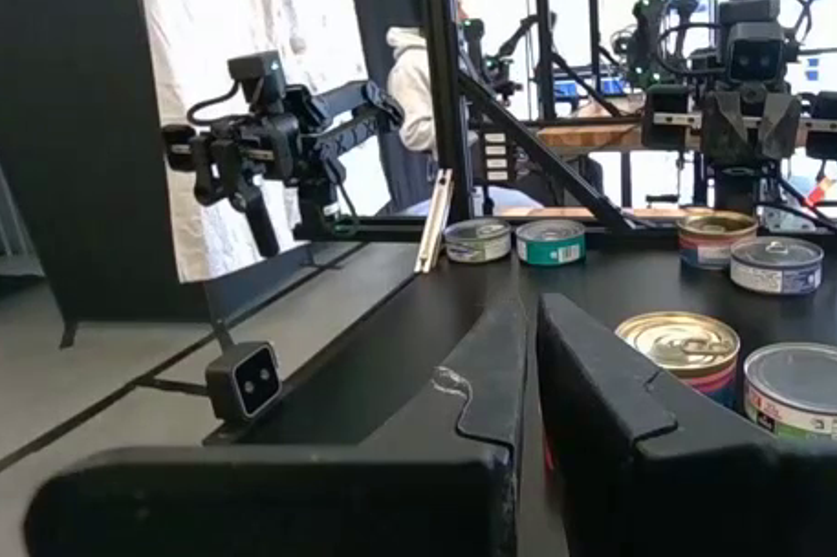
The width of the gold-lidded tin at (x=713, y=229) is 7.0cm.
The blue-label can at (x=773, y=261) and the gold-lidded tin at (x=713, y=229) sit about 9.1cm from each other.
